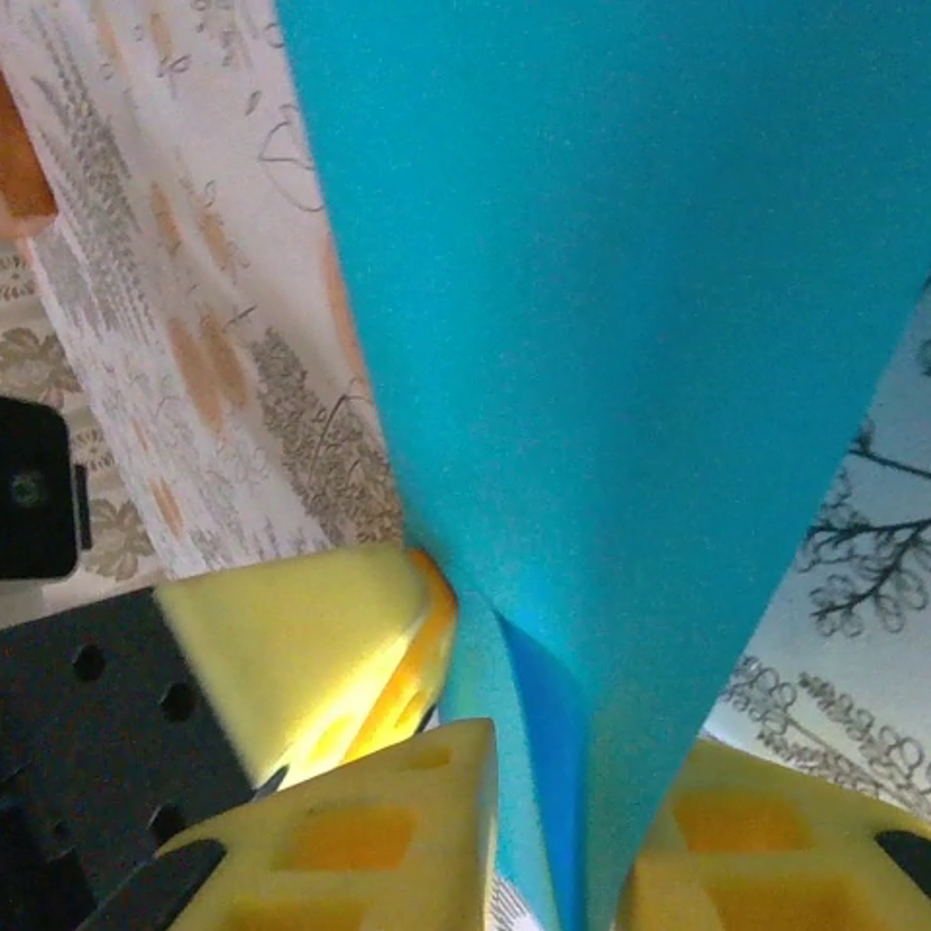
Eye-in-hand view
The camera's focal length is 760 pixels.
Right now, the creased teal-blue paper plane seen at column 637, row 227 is 0.06 m from the gripper tips.
